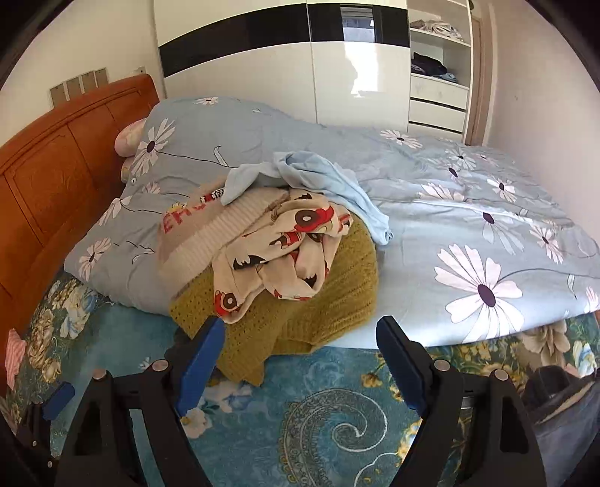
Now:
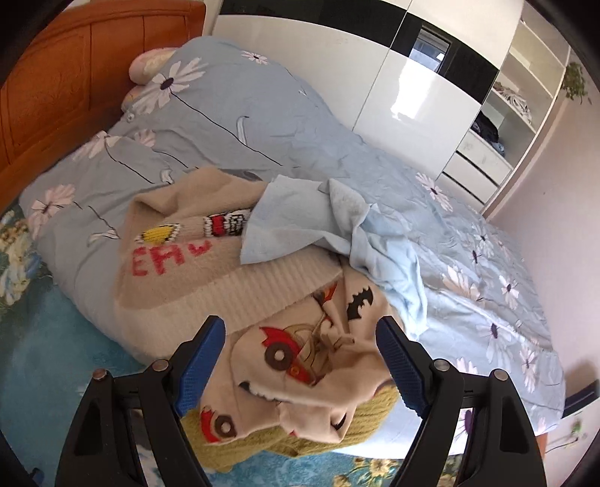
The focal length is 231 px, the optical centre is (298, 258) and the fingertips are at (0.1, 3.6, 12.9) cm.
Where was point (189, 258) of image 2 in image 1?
[194, 211]
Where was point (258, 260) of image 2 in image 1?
[231, 200]
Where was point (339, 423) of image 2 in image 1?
[309, 278]
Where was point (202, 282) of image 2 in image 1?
[205, 223]
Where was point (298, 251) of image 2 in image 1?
[251, 187]
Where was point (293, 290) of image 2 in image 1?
[257, 210]
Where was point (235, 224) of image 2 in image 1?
[218, 194]
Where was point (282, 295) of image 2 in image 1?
[251, 214]
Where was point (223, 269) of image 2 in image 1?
[215, 213]
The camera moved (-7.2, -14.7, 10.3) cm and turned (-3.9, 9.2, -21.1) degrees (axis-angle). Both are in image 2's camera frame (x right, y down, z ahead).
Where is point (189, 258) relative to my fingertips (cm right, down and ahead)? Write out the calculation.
In image 1: (194, 211)
Lens distortion: too large to triangulate
Estimated depth ~ 17.9 cm
Right of the camera ~ -9.2 cm
Down from the camera ~ 0.0 cm
From the fingertips = (right, down, depth) - fingertips = (-9.2, 0.0, 17.9) - (0.1, 3.6, 12.9) = (-9.3, -3.6, 5.0) cm
Between the fingers? no
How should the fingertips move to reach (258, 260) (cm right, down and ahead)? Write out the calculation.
In image 1: (231, 200)
Lens distortion: small
Corrected for the turn = (231, 200) rotated by (3.9, -9.2, 21.1) degrees = (218, 150)
Shift in y = 150 - 260 = -110 px
Pixels from centre = 150 - 258 = -108 px
Depth = (focal length * move down - pixels from centre * move ahead) / shift = (231 * (-14.7) - (-108) * 10.3) / (-110) = (-3395.7 - (-1112.4)) / (-110) = -2283.3 / (-110) = 20.8 cm
Right of the camera = (x - centre x) * depth / focal length = (258 - 298) * 20.8 / 231 = -3.6 cm
Down from the camera = (y - centre y) * depth / focal length = (260 - 258) * 20.8 / 231 = 0.2 cm
From the fingertips = (right, down, depth) - fingertips = (-3.6, 0.2, 20.8) - (0.1, 3.6, 12.9) = (-3.7, -3.4, 7.9) cm
Between the fingers? no
